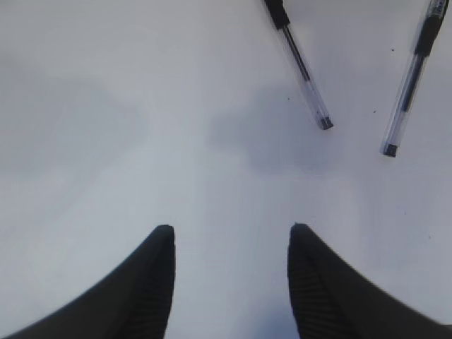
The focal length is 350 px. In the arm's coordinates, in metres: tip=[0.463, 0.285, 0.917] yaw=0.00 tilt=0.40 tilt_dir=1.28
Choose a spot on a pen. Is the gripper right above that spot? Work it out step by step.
Pen: at (278, 14)
Going straight down, the gripper lands at: (207, 202)
Gap right in the picture ≈ 0.050 m
Gap up in the picture ≈ 0.140 m
Picture right, in the arm's axes = (cos(yaw), sin(yaw)) = (cos(0.00), sin(0.00)) = (1.000, 0.000)
Picture up, in the arm's axes = (-sin(yaw), cos(yaw)) = (0.000, 1.000)
Move = gap right · picture right + gap up · picture up = 0.050 · (1.000, 0.000) + 0.140 · (0.000, 1.000) = (0.050, 0.140) m
Goal = tip + move = (0.463, 0.285) + (0.050, 0.140) = (0.513, 0.425) m
Distance to move = √(0.050² + 0.140²) = 0.149 m
Lined up (within 0.02 m)? 0.149 ≥ 0.02, so no
